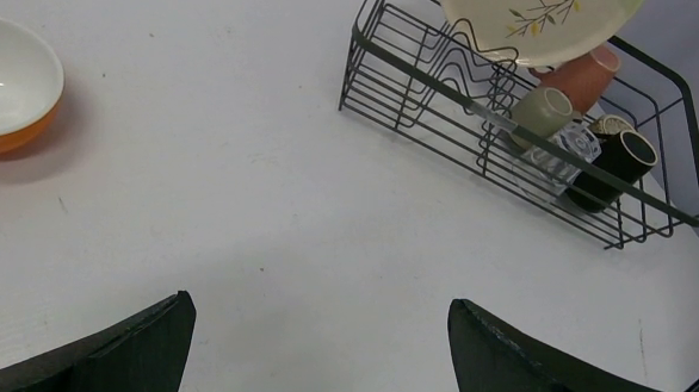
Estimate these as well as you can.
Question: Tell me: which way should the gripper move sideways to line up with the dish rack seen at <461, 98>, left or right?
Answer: right

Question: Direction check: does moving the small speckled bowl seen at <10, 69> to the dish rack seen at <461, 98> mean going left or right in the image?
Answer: right

